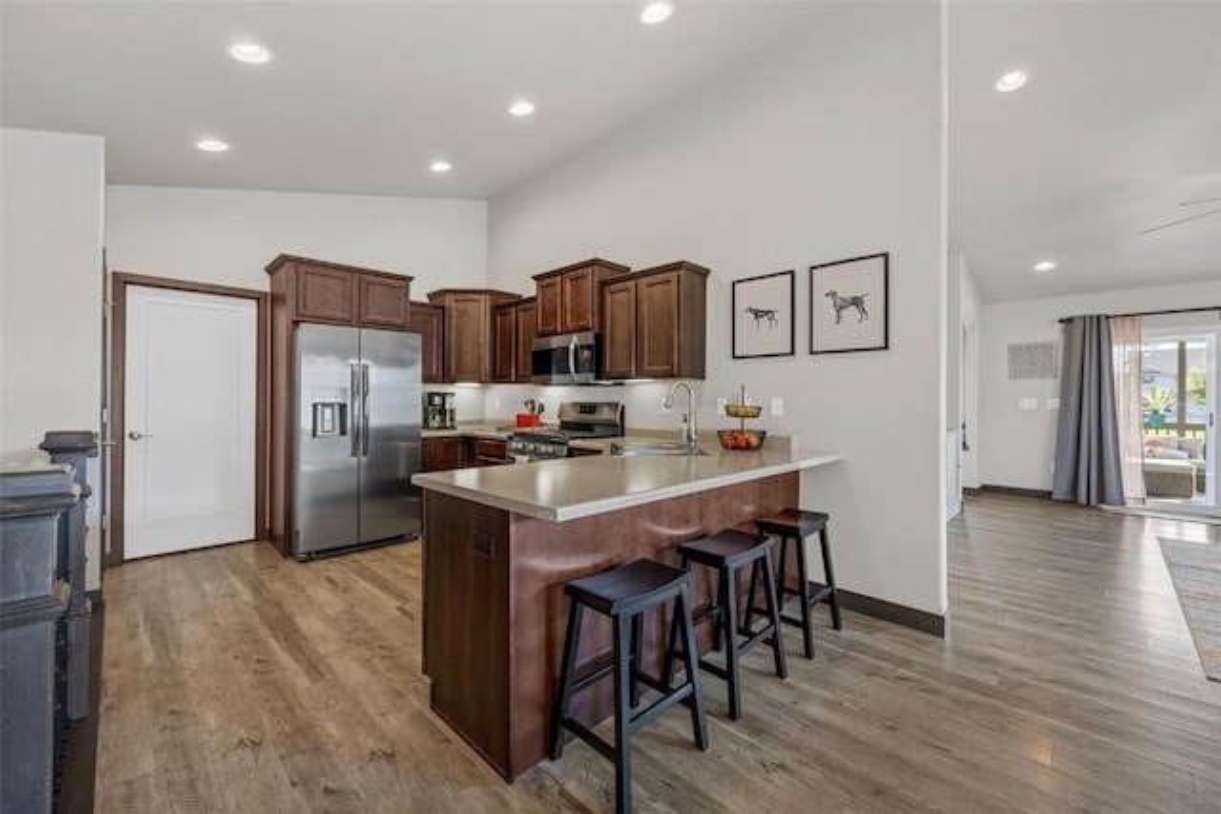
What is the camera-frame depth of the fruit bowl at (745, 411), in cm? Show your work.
Edge pixels: (724, 410), (761, 412)
Real size parallel to the image plane ≈ 22.8 cm
Size in pixels = sqrt((761 - 724)^2 + (412 - 410)^2) = 37 px
Focal length ≈ 550 px
Depth = focal length * real size / size in pixels = 550 * 22.8 / 37 = 338.9 cm
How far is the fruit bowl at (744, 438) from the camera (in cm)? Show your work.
Edge pixels: (717, 437), (765, 438)
Real size parallel to the image plane ≈ 29.8 cm
Size in pixels = sqrt((765 - 717)^2 + (438 - 437)^2) = 48 px
Depth = focal length * real size / size in pixels = 550 * 29.8 / 48 = 341.5 cm
